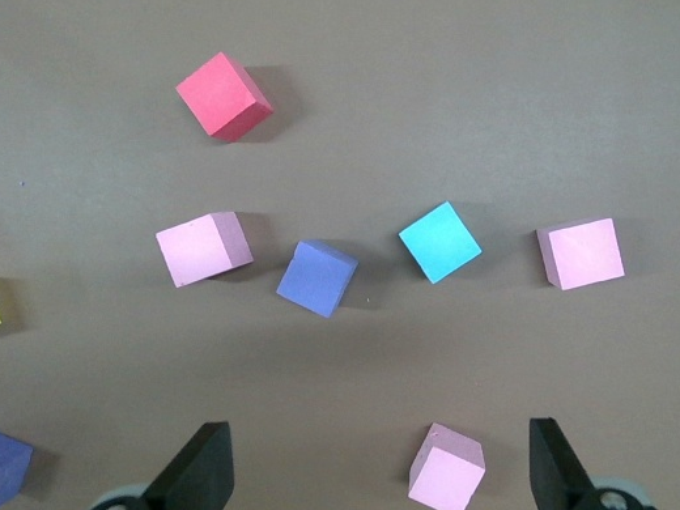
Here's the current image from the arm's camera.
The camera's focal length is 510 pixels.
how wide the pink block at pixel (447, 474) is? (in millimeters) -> A gripper closing on the pink block at pixel (447, 474) needs an opening of about 70 mm.
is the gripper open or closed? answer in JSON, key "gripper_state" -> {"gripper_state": "open"}
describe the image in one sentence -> Several colored blocks are scattered on a plain grey-brown surface, with two dark gripper fingers visible at the bottom edge.
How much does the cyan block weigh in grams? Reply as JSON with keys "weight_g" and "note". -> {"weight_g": null, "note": "can't tell weight from a photo"}
